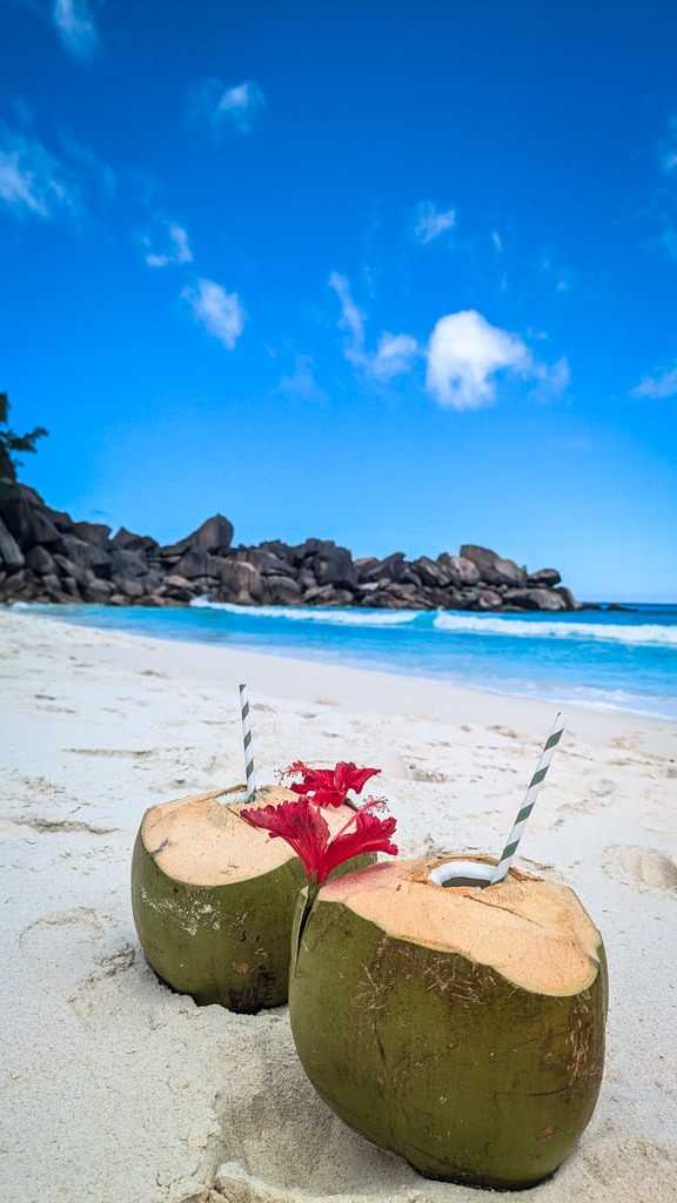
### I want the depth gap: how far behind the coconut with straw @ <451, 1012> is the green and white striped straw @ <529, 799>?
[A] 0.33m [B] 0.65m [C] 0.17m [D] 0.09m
D

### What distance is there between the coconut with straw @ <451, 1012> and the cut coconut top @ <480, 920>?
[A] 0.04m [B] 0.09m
A

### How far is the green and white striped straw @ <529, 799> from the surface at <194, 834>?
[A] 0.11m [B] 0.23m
B

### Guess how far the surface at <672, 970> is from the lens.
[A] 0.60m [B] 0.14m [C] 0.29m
A

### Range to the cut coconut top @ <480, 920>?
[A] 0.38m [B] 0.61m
A

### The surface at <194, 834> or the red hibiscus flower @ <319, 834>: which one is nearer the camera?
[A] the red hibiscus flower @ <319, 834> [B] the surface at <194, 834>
A

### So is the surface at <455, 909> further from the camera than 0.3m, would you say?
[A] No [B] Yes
B

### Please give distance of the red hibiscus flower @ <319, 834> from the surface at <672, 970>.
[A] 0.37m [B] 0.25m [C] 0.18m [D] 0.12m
A

